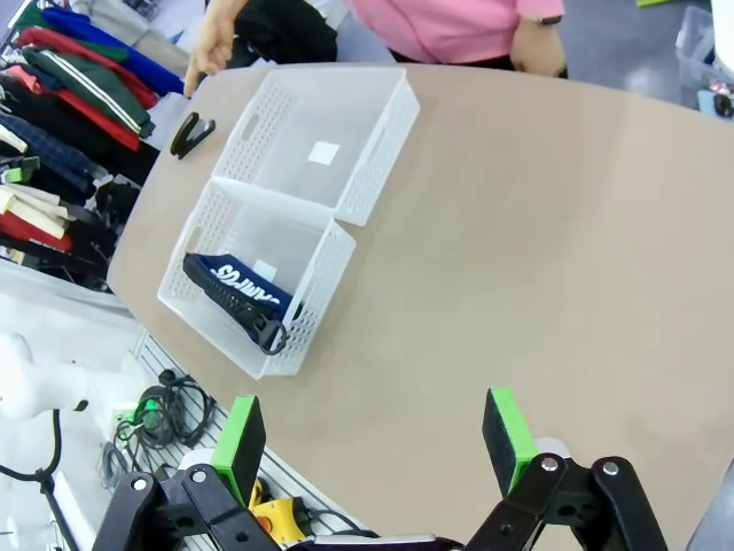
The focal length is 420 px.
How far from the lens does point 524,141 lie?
0.458m

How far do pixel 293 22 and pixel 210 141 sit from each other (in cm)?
138.8

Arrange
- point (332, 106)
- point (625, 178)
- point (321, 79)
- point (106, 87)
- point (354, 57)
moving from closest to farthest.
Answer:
point (625, 178) < point (321, 79) < point (332, 106) < point (106, 87) < point (354, 57)

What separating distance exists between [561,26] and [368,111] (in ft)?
5.026

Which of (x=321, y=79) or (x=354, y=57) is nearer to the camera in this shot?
(x=321, y=79)

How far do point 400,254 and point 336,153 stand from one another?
0.685ft

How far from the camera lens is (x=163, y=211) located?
32.99 inches

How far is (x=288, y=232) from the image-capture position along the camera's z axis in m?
0.608

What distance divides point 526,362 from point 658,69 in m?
1.587

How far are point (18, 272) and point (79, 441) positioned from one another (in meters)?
1.218

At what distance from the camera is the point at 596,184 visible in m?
0.401

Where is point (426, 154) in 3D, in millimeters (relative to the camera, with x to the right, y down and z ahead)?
(77, -169, 525)

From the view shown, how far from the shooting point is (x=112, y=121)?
1.548 meters

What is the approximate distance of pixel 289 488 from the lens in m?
0.647

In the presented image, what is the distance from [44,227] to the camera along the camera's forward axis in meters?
1.579

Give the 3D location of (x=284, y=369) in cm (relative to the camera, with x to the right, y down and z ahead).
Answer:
(-10.2, 10.6, 50.6)

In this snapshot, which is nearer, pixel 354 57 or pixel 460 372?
pixel 460 372

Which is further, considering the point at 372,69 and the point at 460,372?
the point at 372,69

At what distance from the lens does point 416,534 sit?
0.395m

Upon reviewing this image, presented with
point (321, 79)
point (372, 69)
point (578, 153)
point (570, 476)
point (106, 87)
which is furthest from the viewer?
point (106, 87)

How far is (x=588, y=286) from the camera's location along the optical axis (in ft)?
1.249

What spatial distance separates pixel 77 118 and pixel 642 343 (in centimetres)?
209.0

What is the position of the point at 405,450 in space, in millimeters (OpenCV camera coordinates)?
(42, 183, 432)
